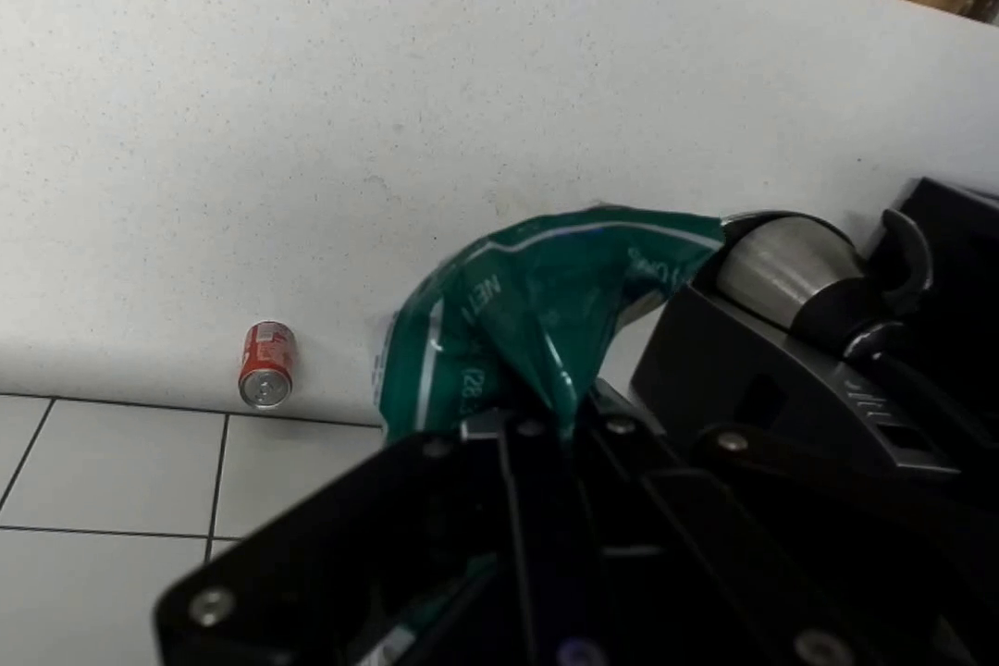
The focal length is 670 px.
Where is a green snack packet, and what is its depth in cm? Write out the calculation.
Pixel: (504, 326)
Endpoints: (457, 253), (599, 366)
Apparent size = √((599 − 457)² + (366 − 253)²) = 181 px
Real size ≈ 4.0 cm
Distance = focal length × real size ÷ apparent size = 670 × 4.0 ÷ 181 = 14.8 cm
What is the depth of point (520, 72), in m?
0.695
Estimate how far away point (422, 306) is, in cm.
15.6
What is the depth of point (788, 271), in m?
0.758
